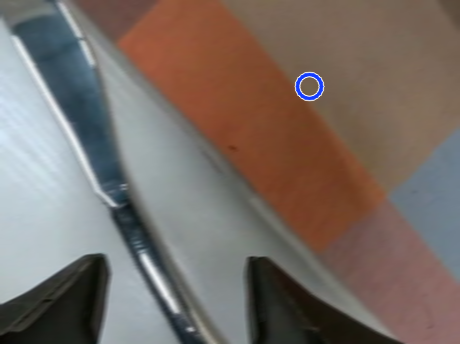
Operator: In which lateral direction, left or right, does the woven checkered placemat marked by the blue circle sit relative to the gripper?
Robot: Right.
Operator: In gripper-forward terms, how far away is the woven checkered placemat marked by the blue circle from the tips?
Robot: Approximately 49 mm.
